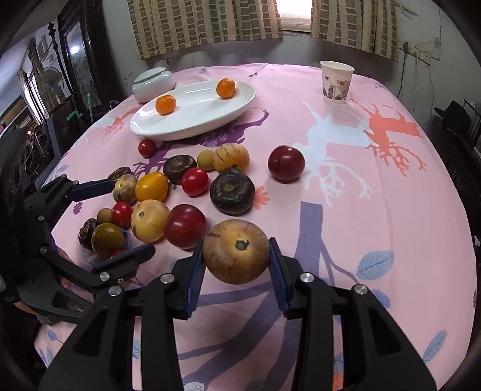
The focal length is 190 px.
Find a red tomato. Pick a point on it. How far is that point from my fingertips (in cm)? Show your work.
Where the fingertips would meet: at (239, 247), depth ≈ 12.9 cm
Red tomato: at (194, 183), depth ≈ 19.7 cm
Ahead = object depth − fingertip depth = 19.7 − 12.9 = 6.8 cm
Right of the fingertips ≈ -4.8 cm
Down from the fingertips ≈ -5.0 cm
Straight-line distance = √(ahead² + right² + down²) = √(6.8² + (-4.8)² + (-5.0)²) = 9.7 cm
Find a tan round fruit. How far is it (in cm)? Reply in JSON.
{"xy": [236, 246], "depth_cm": 10.0}
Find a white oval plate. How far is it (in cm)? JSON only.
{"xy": [201, 112], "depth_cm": 33.4}
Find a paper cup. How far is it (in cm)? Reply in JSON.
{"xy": [336, 74], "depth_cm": 25.7}
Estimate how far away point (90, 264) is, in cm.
15.8
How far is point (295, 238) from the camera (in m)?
0.16
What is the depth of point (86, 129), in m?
1.23
